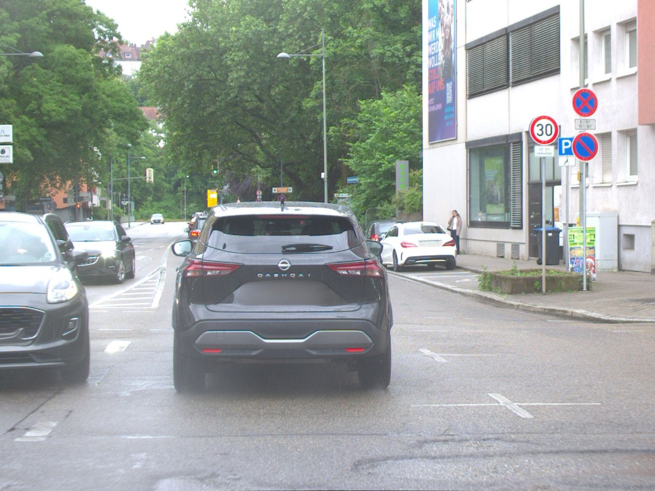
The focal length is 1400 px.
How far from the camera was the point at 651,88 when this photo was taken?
3459 cm

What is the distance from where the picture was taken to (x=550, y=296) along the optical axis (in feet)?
88.9

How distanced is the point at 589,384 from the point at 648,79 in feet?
78.1

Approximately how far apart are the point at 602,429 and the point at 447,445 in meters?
1.27

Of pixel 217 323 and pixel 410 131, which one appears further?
pixel 410 131

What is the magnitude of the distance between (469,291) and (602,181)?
9475 mm

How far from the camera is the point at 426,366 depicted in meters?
13.8

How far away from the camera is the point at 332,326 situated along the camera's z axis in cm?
1071

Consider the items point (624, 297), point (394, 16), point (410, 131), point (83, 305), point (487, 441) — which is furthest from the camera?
point (394, 16)

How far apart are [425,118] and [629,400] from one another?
57043 mm

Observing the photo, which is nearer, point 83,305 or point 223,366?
point 223,366

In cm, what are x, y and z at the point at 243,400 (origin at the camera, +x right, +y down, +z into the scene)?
(-65, 120, 1094)

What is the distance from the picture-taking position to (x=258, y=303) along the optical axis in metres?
10.8

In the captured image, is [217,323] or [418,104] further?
[418,104]

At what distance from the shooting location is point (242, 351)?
10.7m

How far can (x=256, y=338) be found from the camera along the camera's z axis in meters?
10.7

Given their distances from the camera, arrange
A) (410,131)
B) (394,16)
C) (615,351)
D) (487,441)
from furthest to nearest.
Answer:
(394,16), (410,131), (615,351), (487,441)

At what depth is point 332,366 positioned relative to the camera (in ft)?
35.8

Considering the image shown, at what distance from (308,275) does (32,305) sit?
102 inches

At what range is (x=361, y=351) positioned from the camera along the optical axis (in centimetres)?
1080

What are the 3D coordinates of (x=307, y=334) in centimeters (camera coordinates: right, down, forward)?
(-15, 66, 1060)

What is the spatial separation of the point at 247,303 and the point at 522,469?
10.2 ft

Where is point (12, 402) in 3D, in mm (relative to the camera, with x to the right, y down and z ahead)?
(-2519, 1246, 11251)
